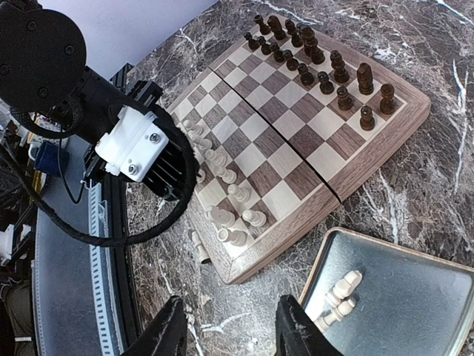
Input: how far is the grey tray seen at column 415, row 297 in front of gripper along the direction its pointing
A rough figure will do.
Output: 46 mm.
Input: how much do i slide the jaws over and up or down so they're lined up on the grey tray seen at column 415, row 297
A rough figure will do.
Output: Right by 167 mm, down by 84 mm.
